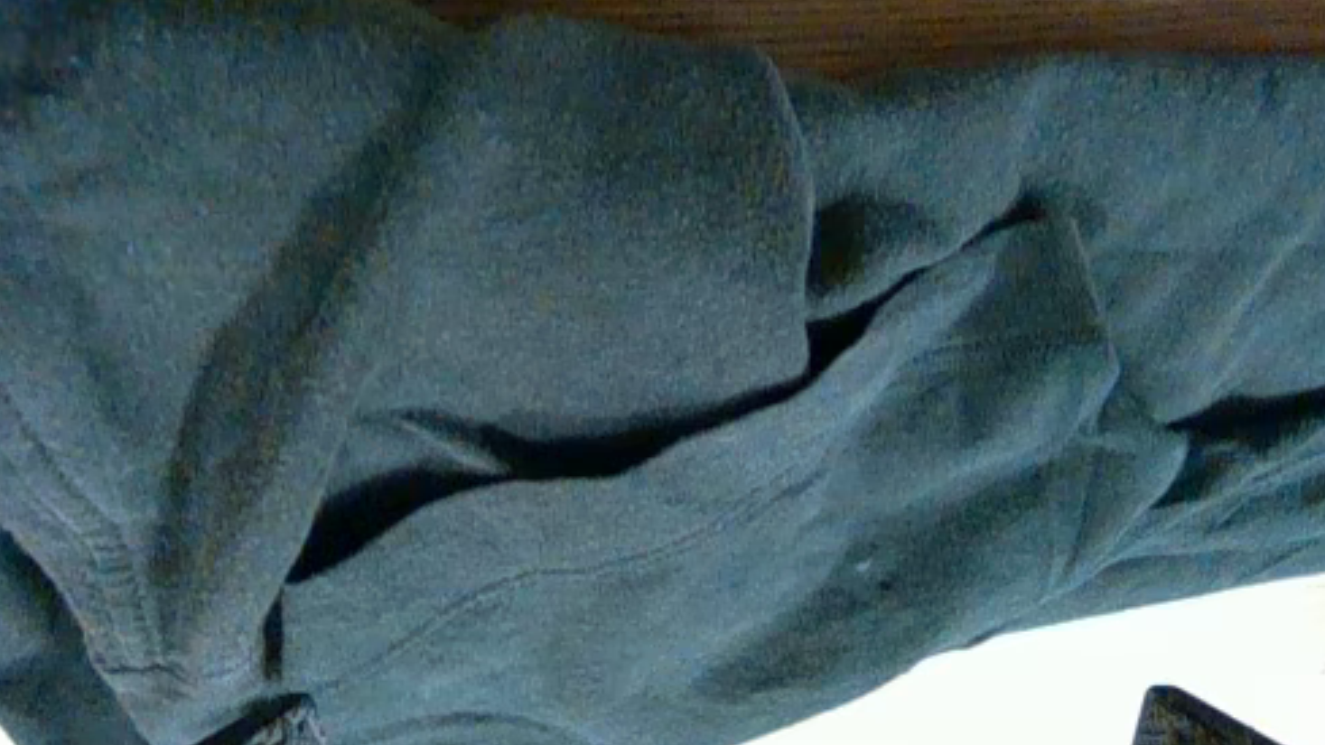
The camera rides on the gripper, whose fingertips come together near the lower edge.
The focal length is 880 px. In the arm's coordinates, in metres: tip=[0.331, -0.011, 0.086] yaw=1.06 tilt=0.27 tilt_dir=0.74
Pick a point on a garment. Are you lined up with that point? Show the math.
Garment: pixel (532, 383)
Spot straight below the gripper: (626, 406)
Error right in the picture ~ -0.016 m
Error up in the picture ~ 0.007 m
Picture right, in the arm's axes = (cos(yaw), sin(yaw)) = (cos(1.06), sin(1.06)) = (0.489, 0.872)
Picture up, in the arm's axes = (-sin(yaw), cos(yaw)) = (-0.872, 0.489)
Move = error right * picture right + error up * picture up = -0.016 * (0.489, 0.872) + 0.007 * (-0.872, 0.489) = (-0.014, -0.011) m
New position = tip + move = (0.331, -0.011) + (-0.014, -0.011) = (0.317, -0.022) m
Distance to move = sqrt((-0.014)**2 + (-0.011)**2) = 0.018 m
Lined up (within 0.02 m)? 0.018 < 0.02, so yes
